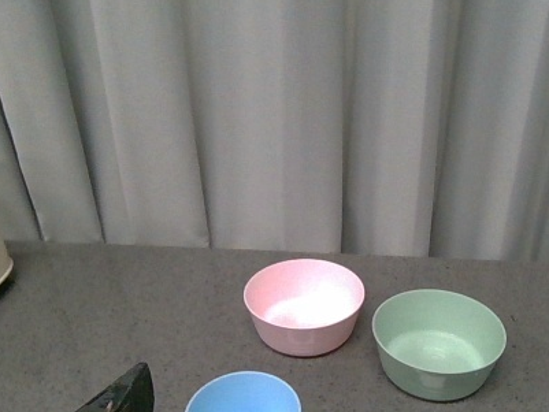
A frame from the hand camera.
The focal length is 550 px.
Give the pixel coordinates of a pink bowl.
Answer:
(305,304)
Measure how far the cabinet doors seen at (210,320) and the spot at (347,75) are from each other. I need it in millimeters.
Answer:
not in this picture
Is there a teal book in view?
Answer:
no
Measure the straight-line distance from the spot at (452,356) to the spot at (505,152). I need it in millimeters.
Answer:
265 mm
